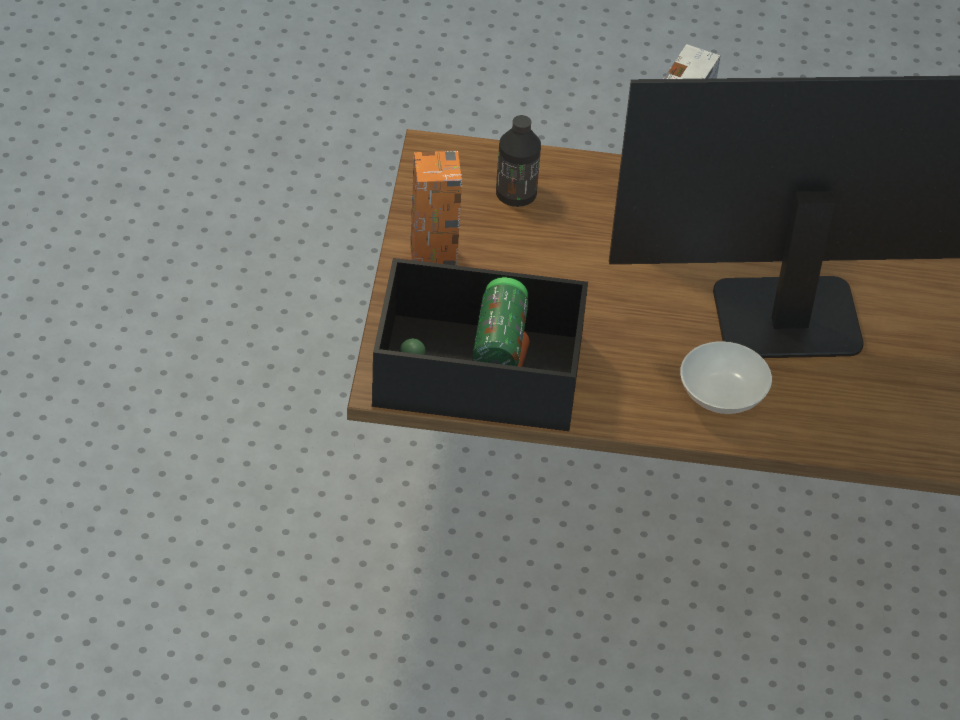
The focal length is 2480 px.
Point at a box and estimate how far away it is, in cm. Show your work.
Position in the image: (436, 207)
Edge pixels: (412, 206), (459, 208)
Size in the image = √((459 - 412)² + (208 - 206)²) = 47 px
Physical size ≈ 7.3 cm
Distance from the camera = focal length × physical size / size in the image = 2480 × 7.3 / 47 = 385.2 cm
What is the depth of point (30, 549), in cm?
436.0
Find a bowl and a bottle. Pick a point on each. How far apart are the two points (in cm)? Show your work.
Bowl: pixel (725, 377), depth ≈ 380.2 cm
Bottle: pixel (518, 164), depth ≈ 397.5 cm
Gap across the image ≈ 46.4 cm
Depth gap = 397.5 - 380.2 = 17.3 cm
Distance = √(gap across the image² + depth gap²) = √(46.4² + 17.3²) = 49.5 cm
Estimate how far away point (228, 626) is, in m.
4.27
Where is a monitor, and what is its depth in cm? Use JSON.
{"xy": [789, 192], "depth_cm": 369.1}
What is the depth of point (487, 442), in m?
4.58
